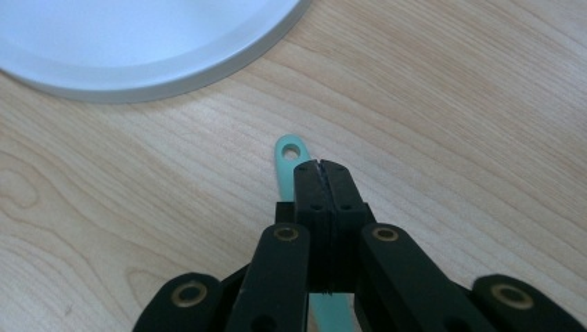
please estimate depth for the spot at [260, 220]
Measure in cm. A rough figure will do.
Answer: 13
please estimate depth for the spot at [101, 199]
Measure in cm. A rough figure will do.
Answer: 13
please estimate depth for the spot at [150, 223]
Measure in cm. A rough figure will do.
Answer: 13
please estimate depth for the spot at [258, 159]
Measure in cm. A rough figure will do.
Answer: 14
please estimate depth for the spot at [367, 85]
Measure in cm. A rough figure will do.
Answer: 14
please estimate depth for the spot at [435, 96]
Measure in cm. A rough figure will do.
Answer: 14
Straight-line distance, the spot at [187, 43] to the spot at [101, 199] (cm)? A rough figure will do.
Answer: 8
